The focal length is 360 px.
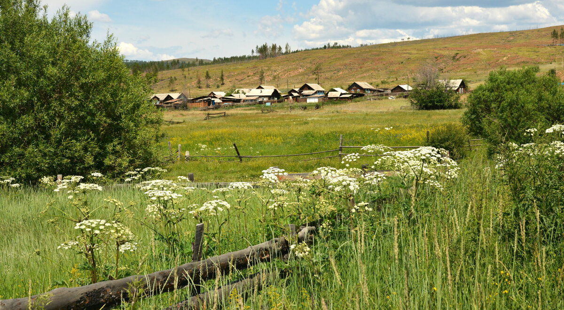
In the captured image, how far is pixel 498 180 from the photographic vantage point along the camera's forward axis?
16.6 ft

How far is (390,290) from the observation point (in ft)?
10.1

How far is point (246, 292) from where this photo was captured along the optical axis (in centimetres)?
389

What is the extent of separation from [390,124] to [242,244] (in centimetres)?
2979

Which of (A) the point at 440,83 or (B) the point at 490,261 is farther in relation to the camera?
(A) the point at 440,83

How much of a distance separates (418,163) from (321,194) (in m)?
1.60

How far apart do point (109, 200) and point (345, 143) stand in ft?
74.3

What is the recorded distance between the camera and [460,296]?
2605mm

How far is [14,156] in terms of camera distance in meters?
11.9

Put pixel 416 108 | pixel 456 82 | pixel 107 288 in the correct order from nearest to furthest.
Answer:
pixel 107 288 → pixel 416 108 → pixel 456 82

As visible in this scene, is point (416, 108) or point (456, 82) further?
point (456, 82)

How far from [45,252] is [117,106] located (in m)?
9.23

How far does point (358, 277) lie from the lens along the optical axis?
3.50 meters

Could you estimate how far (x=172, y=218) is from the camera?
5.68 m

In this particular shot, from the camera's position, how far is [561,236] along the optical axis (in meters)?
3.92

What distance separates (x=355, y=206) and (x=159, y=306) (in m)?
2.46

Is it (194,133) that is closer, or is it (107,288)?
(107,288)

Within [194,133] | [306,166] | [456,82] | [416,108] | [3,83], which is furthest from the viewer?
[456,82]

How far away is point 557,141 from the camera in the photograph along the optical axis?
4.61 metres

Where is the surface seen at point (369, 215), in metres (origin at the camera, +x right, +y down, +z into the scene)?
(1.16, 0.80, 4.79)

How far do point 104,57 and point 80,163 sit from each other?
4.35 metres

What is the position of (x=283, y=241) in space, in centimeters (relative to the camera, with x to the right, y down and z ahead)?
(2, 99, 416)

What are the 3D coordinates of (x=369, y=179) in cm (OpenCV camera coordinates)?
(129, 36, 536)
